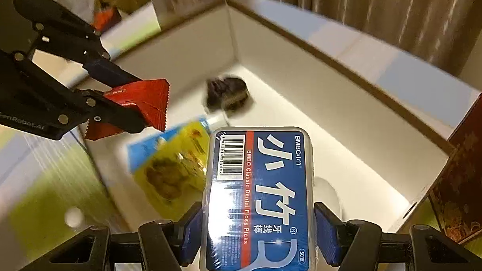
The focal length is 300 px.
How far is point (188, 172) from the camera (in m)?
0.339
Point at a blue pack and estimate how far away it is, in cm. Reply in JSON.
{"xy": [259, 233], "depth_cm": 11.8}
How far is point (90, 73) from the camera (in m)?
0.209
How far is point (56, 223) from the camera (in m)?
0.311
